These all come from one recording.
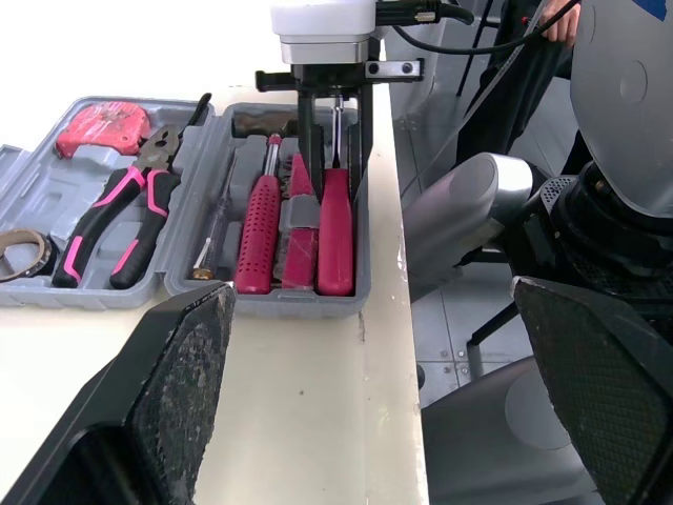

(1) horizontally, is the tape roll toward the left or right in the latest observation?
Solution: left
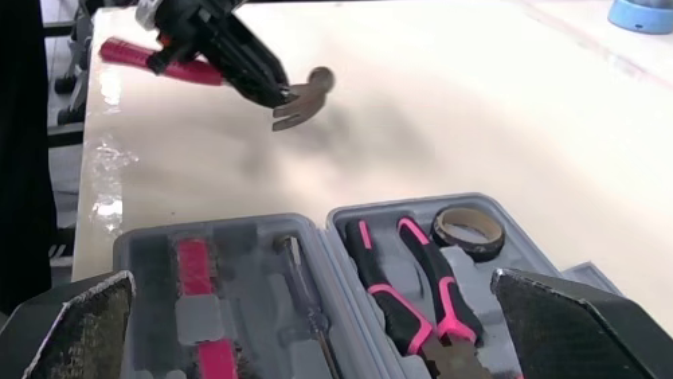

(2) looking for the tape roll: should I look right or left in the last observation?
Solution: right
